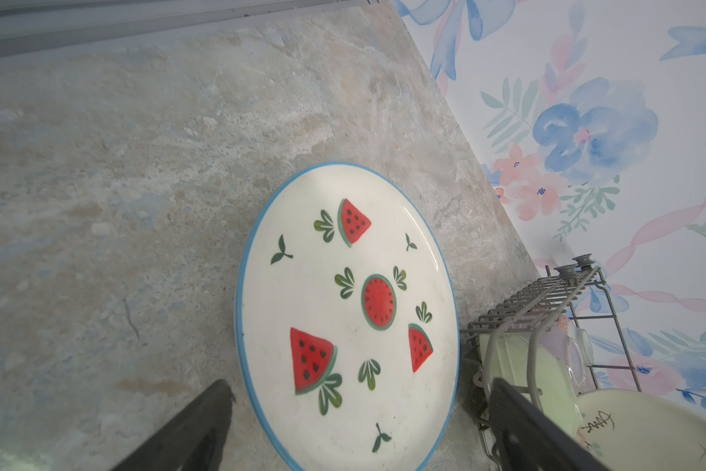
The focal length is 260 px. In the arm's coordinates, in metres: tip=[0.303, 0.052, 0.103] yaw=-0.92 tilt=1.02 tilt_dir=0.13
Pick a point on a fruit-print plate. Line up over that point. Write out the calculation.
Fruit-print plate: at (346, 316)
Spot straight below the gripper: (283, 381)
Gap right in the image ≈ 0.045 m
Gap up in the image ≈ 0.035 m
Image right, in the arm's axes = (cos(yaw), sin(yaw)) = (cos(-0.92), sin(-0.92)) = (0.606, -0.796)
Image up, in the arm's axes = (-sin(yaw), cos(yaw)) = (0.796, 0.606)
Move = gap right × image right + gap up × image up = 0.045 × (0.606, -0.796) + 0.035 × (0.796, 0.606) = (0.055, -0.015) m
New position = tip + move = (0.303, 0.052) + (0.055, -0.015) = (0.358, 0.037) m
Distance to move = √(0.055² + (-0.015)²) = 0.057 m
Lined up before the move (within 0.02 m)? 0.057 ≥ 0.02, so no
